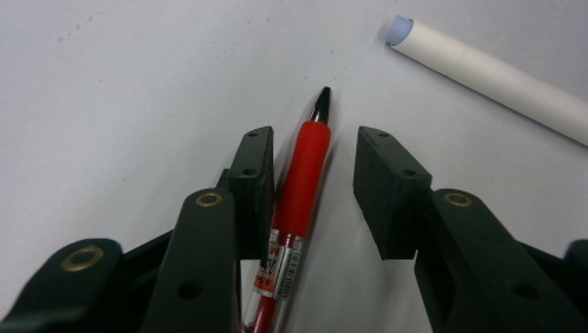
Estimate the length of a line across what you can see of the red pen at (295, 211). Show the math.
Actual span ≈ 1.1 cm
Opposite edges: (278, 207), (309, 216)
Span in the image = √((309 - 278)² + (216 - 207)²) = 32 px
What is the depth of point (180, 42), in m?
0.123
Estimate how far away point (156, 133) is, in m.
0.113
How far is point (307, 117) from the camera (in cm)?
11.4
